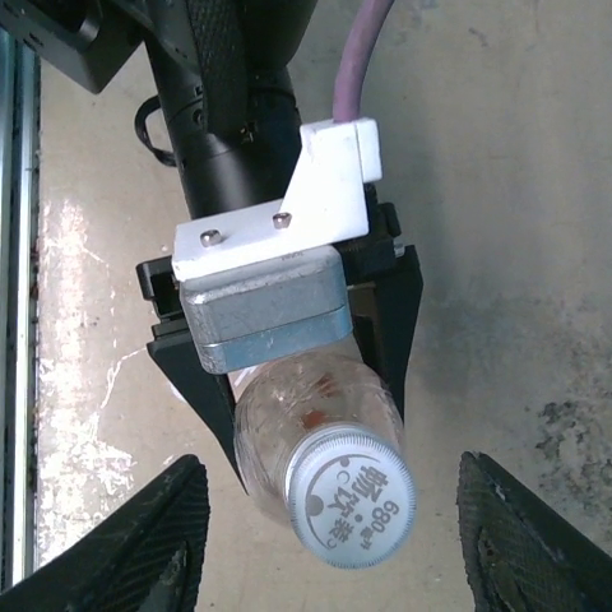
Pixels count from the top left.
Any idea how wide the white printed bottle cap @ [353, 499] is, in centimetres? about 3.0 cm
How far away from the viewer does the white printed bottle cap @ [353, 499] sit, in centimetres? about 11.2 cm
